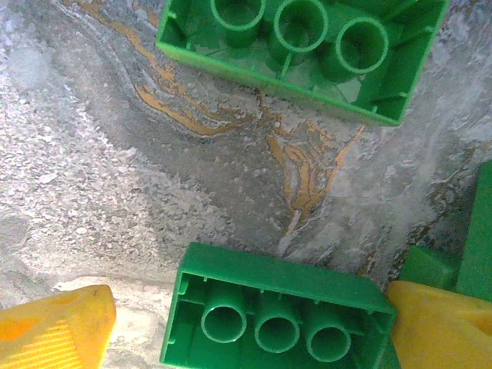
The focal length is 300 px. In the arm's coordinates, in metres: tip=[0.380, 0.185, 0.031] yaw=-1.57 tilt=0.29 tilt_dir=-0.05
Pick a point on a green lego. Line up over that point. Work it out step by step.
Green lego: at (247, 311)
Going straight down, the gripper lands at: (250, 298)
Error right in the image ≈ -0.001 m
Error up in the image ≈ -0.002 m
Image right, in the arm's axes = (cos(yaw), sin(yaw)) = (cos(-1.57), sin(-1.57)) = (0.001, -1.000)
Image up, in the arm's axes = (-sin(yaw), cos(yaw)) = (1.000, 0.001)
Move = error right × image right + error up × image up = -0.001 × (0.001, -1.000) + (-0.002) × (1.000, 0.001) = (-0.002, 0.001) m
Target = tip + move = (0.380, 0.185) + (-0.002, 0.001) = (0.378, 0.186) m
Length of the move = √((-0.002)² + 0.001²) = 0.002 m
Lined up before moving (within 0.02 m)? 0.002 < 0.02, so yes
